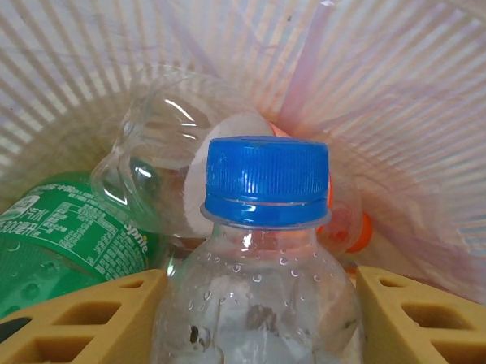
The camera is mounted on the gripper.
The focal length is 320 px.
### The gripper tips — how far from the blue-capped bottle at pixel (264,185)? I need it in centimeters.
4.1

